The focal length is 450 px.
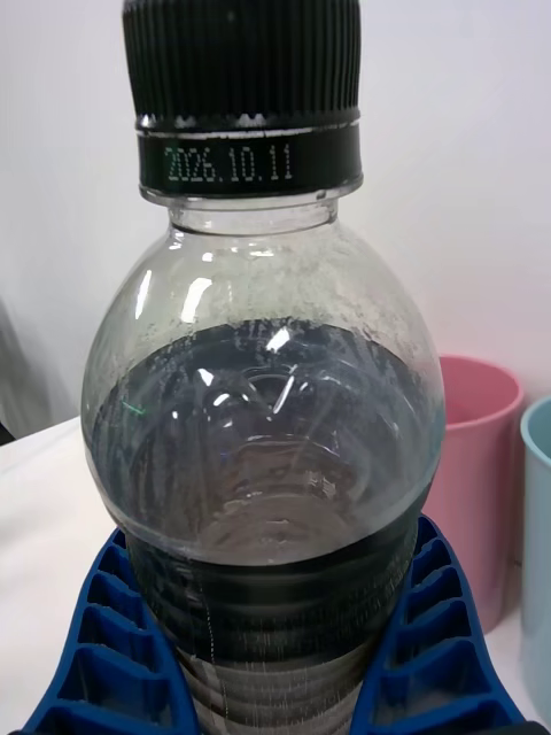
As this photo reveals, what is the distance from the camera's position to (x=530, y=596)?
1.052 feet

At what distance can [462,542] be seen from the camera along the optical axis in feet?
1.183

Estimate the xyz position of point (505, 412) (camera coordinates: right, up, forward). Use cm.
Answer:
(17.2, -3.1, 32.8)

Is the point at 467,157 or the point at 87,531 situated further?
the point at 87,531

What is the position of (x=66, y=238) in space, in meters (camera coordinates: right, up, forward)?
(-0.485, 0.314, 1.061)

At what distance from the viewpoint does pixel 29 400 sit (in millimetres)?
1966

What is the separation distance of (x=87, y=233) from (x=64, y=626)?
0.773 meters

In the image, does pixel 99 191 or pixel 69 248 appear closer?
pixel 99 191

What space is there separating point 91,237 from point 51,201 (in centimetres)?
19.6

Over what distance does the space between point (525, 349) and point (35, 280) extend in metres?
1.356

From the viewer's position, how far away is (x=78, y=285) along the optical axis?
1103mm

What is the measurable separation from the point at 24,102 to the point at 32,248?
40.2 cm

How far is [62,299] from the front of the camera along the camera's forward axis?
1.230 metres

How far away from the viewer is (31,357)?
5.561 ft

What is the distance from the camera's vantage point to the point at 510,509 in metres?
0.390

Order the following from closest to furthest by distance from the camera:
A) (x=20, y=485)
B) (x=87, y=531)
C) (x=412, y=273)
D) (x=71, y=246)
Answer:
1. (x=412, y=273)
2. (x=87, y=531)
3. (x=20, y=485)
4. (x=71, y=246)

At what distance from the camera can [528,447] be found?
0.936 feet
